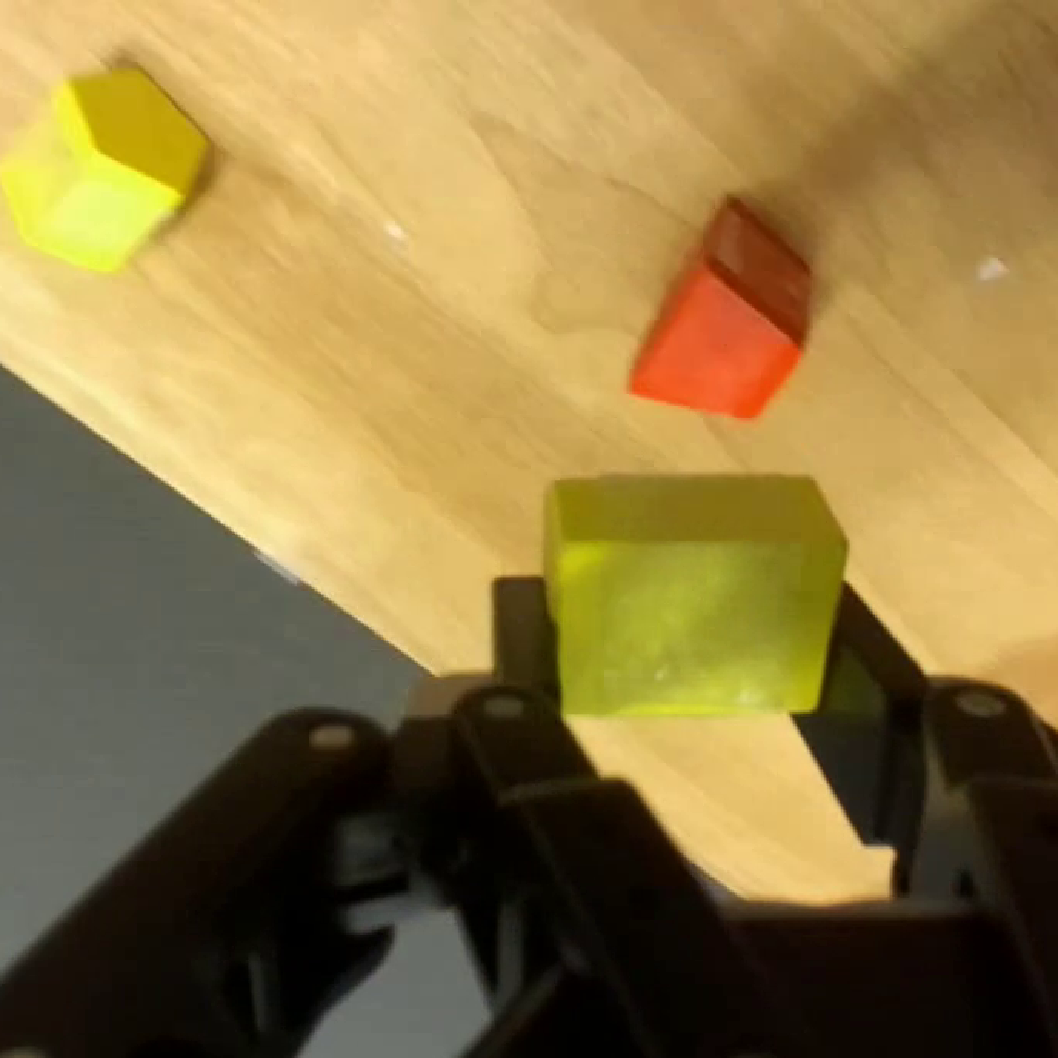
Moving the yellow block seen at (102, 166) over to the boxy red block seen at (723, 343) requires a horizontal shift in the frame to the right.
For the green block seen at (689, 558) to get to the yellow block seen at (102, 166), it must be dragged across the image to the left.
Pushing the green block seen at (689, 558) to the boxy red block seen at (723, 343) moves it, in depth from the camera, farther
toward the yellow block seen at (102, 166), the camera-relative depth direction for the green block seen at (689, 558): farther
